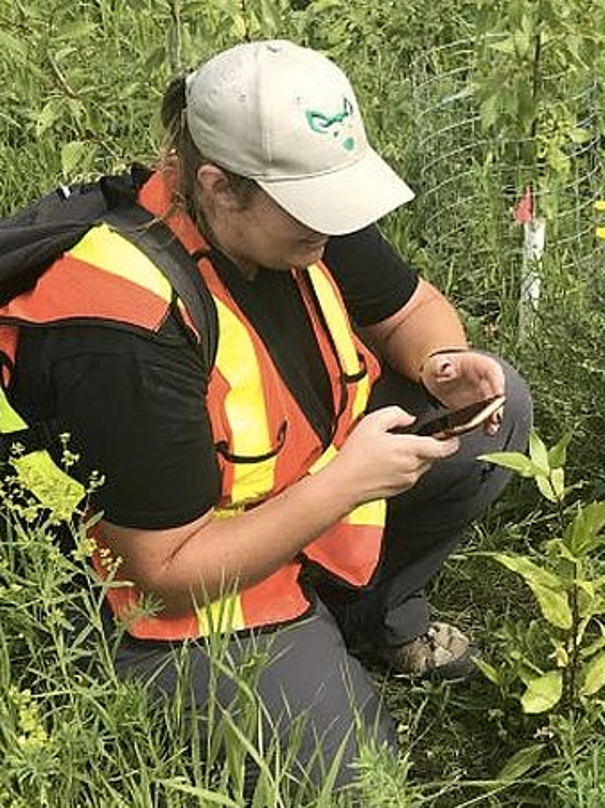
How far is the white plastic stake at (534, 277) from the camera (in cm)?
350.0
